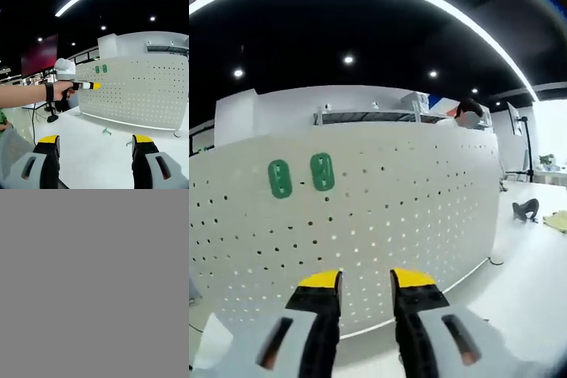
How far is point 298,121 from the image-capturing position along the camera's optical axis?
2.228m

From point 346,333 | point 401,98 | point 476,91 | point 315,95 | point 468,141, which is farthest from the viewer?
point 476,91

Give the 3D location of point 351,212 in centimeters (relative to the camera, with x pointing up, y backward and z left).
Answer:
(-3.0, -20.7, 3.3)

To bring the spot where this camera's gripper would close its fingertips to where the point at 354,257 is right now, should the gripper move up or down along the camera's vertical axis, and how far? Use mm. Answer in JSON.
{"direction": "down", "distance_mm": 42}

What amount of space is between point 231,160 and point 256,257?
0.127 metres

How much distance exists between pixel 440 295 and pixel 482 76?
4.543 m

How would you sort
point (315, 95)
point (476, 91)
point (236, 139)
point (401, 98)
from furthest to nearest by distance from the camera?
point (476, 91), point (401, 98), point (315, 95), point (236, 139)

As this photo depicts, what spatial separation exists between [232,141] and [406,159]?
257.4 centimetres

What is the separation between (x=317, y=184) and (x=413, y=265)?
20.8 cm

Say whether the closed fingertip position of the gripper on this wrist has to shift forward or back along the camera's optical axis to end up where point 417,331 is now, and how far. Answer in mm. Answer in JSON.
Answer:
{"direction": "back", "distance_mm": 80}

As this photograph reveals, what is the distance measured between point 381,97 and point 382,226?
10.346ft

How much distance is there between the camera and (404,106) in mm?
2743

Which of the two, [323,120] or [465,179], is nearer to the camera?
[465,179]

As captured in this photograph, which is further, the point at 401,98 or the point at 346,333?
the point at 401,98

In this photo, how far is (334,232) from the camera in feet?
0.657

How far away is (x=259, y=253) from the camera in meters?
0.160

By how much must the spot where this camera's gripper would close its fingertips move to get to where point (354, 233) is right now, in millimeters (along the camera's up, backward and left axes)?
(-6, -90, 17)

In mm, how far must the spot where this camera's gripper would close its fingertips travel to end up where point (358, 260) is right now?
108

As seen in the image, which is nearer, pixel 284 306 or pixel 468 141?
pixel 284 306

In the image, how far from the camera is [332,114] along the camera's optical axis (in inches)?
76.81

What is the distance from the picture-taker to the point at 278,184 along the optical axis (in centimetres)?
16.6

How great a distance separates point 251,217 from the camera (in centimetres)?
15.3

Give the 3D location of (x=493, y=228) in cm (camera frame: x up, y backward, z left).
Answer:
(-11.2, -39.2, -34.1)

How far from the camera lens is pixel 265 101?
194.0cm

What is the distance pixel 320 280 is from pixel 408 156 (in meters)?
0.197

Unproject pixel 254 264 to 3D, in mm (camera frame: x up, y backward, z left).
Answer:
(-99, -157, 159)

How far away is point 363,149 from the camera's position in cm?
20.5
